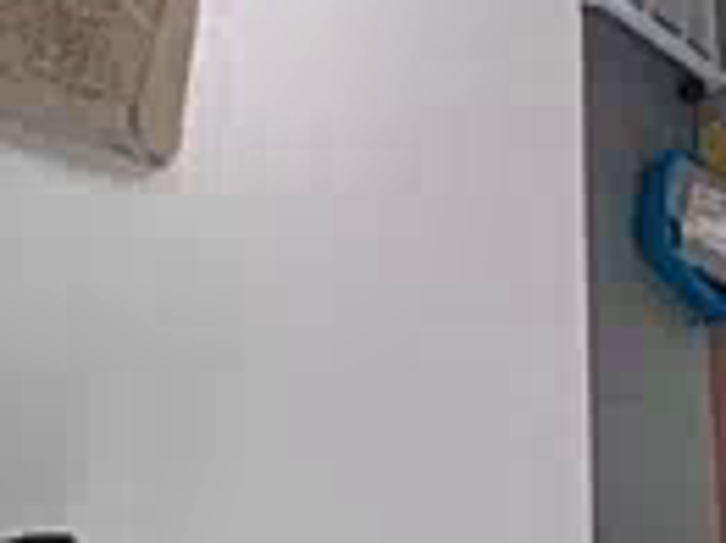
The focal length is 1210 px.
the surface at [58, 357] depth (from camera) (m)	0.268
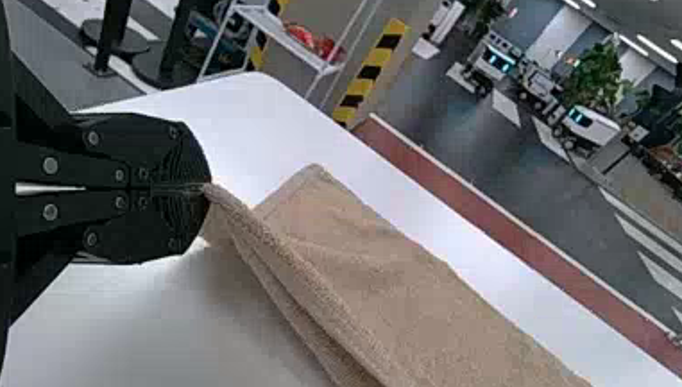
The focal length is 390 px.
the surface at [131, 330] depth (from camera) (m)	0.237
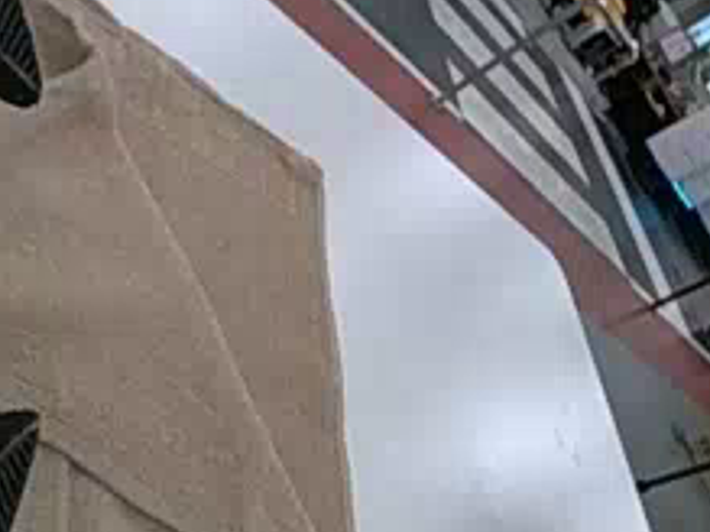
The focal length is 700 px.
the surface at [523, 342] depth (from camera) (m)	0.721
